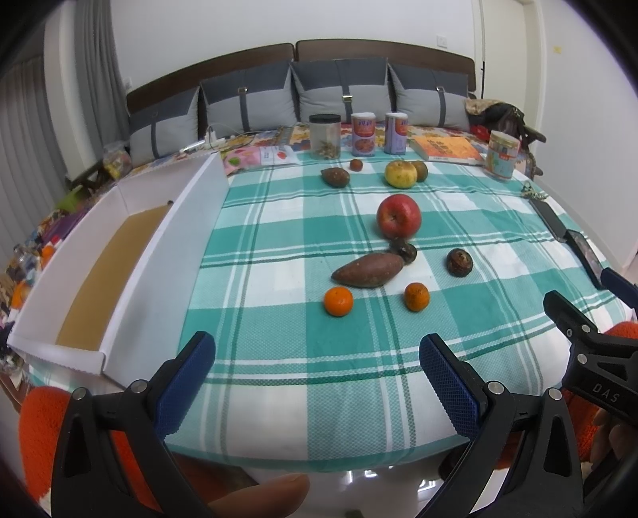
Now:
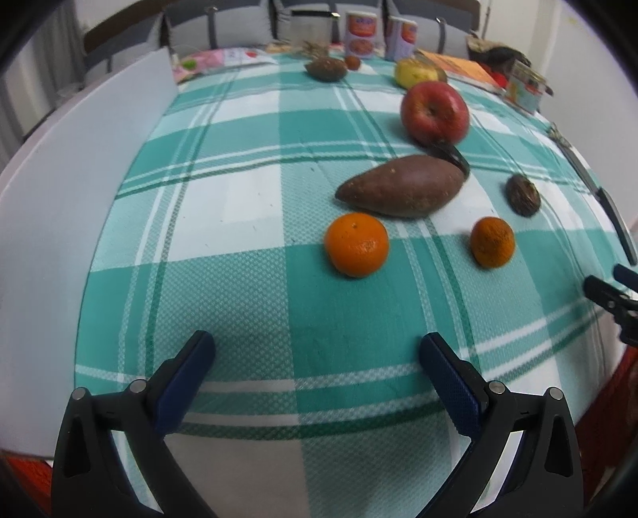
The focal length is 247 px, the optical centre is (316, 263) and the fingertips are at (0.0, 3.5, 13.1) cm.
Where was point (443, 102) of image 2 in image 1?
[399, 211]
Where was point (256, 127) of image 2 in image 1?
[289, 229]
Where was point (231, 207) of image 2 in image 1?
[277, 282]
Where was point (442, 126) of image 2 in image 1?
[399, 227]
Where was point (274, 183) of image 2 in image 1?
[301, 269]
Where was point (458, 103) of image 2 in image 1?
[411, 209]
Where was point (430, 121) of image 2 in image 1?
[392, 224]
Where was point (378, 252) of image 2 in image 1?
[346, 304]
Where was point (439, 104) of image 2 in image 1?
[397, 212]
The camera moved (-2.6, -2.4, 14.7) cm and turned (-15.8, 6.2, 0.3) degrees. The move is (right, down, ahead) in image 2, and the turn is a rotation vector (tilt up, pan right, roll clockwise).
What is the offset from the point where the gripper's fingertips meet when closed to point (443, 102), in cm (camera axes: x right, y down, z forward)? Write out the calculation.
Same point in image 1: (399, 211)
Lens distortion: too large to triangulate
Estimated depth ≈ 15.4 cm
Right of the camera ≈ 10.7 cm
Down from the camera ≈ -13.6 cm
Offset = (right, down, depth) - fingertips = (10.7, -13.6, 15.4) - (0.0, 3.5, 13.1) = (10.7, -17.1, 2.3) cm
Would closing now pinch that exact spot? no
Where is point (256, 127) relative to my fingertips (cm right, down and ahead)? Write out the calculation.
Same point in image 1: (289, 229)
Lens distortion: too large to triangulate
Estimated depth ≈ 21.0 cm
Right of the camera ≈ -5.8 cm
Down from the camera ≈ -13.3 cm
Offset = (right, down, depth) - fingertips = (-5.8, -13.3, 21.0) - (0.0, 3.5, 13.1) = (-5.8, -16.8, 7.9) cm
Would closing now pinch that exact spot? no
